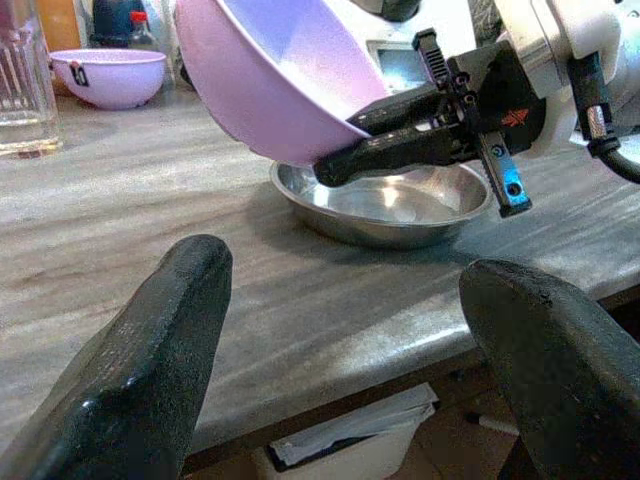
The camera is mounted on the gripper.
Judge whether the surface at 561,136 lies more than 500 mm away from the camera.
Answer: no
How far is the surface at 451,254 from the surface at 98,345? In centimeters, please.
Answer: approx 22.9 cm
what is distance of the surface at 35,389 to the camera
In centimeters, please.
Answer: I'd estimate 15.4 cm.
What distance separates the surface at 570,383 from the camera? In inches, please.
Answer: 2.5 in or so.
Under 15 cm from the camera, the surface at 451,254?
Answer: no
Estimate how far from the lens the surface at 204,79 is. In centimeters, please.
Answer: Roughly 18.4 cm from the viewpoint.
